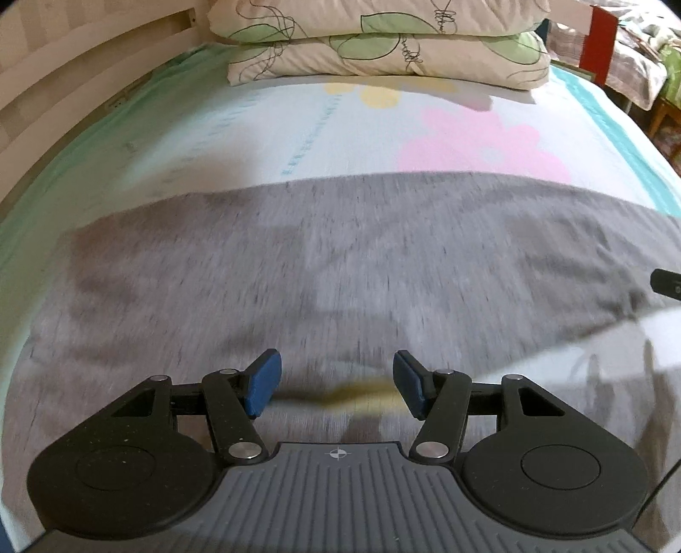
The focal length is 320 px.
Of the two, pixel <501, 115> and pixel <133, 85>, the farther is pixel <133, 85>.
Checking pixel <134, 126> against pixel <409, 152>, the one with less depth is pixel <409, 152>.
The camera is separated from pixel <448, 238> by 26.0 cm.
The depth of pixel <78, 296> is 21.5 cm.
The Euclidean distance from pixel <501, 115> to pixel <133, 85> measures 83.5 cm.
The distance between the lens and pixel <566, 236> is 25.9 cm.
